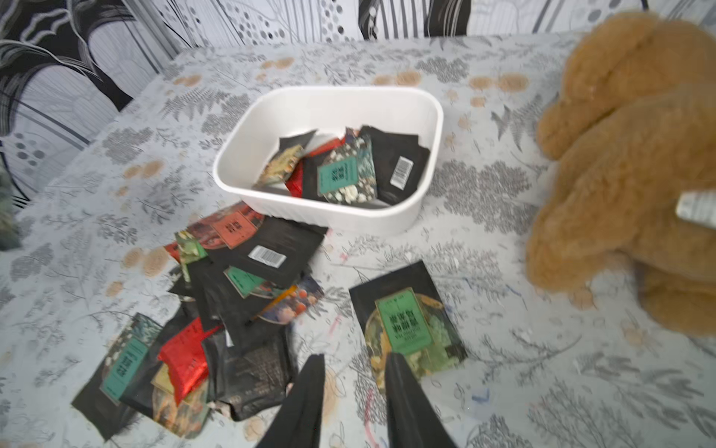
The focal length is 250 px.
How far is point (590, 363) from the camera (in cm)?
19.1
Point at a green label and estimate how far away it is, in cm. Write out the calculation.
Location: (399, 308)
Edges: (385, 330), (423, 315)
Size in pixels = √((423 − 385)² + (330 − 315)²) = 41 px
Actual size ≈ 3.6 cm
Depth = focal length × actual size / size in pixels = 250 × 3.6 / 41 = 22.0 cm
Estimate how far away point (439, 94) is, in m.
0.370
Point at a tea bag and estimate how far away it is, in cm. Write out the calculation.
Location: (346, 171)
Edges: (317, 174), (374, 168)
Size in pixels = √((374 − 317)² + (174 − 168)²) = 57 px
Actual size ≈ 6.7 cm
Depth = focal length × actual size / size in pixels = 250 × 6.7 / 57 = 29.4 cm
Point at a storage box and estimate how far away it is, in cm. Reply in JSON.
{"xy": [292, 111], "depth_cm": 35.9}
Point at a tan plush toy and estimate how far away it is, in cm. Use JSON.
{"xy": [645, 61], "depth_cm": 19.5}
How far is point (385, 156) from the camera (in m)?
0.289
